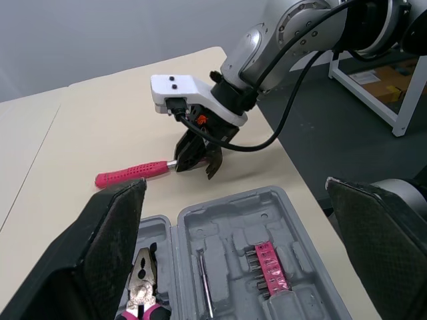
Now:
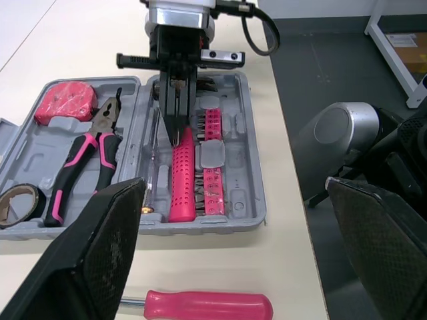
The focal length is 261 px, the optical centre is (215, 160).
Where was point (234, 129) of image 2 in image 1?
[297, 266]
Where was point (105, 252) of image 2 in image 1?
on the gripper
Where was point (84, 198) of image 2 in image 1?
out of view
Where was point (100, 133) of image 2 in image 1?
[142, 307]
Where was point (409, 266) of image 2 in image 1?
on the gripper
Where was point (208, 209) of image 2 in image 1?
out of view
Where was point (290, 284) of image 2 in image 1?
out of view
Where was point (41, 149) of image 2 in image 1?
out of view
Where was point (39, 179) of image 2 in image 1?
out of view
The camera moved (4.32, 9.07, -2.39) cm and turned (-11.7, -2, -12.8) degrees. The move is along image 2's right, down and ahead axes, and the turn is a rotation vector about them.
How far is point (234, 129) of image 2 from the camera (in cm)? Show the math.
Match in image 1: (297, 266)
Lens distortion: small
With the camera's turn undone = (297, 266) rotated by (11.7, 2, 12.8) degrees = (283, 224)
Parallax in y = 224 - 129 = 95 px
Pixels from centre = 224 - 160 = 64 px
Depth = (focal length * move down - pixels from centre * move ahead) / parallax = (261 * 9.07 - 64 * (-2.39)) / 95 = (2367.27 - (-152.96)) / 95 = 2520.23 / 95 = 26.5 cm
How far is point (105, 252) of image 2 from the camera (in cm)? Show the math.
Match in image 1: it moves with the camera, so can't triangulate
Depth ≈ 6.3 cm
